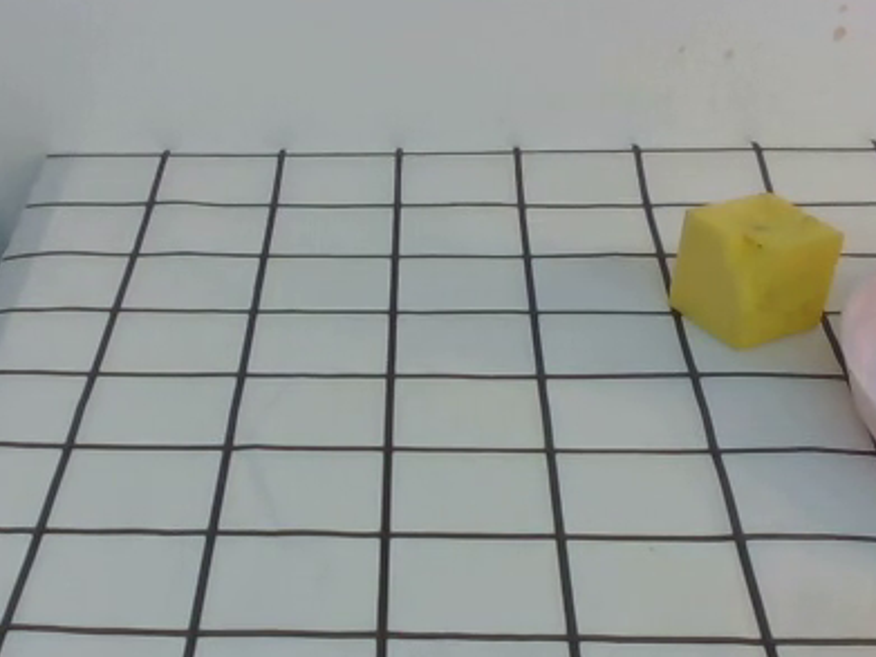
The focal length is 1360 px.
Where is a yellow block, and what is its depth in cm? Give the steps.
Location: (753, 270)
Opposite edges: (677, 249), (831, 292)
Apparent span = sqrt((831 - 677)^2 + (292 - 249)^2) = 160 px
True span: about 6.0 cm
Depth = focal length * true span / apparent span = 1360 * 6.0 / 160 = 51.0 cm
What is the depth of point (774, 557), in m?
0.435
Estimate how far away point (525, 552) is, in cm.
43.6
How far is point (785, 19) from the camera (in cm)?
61.6
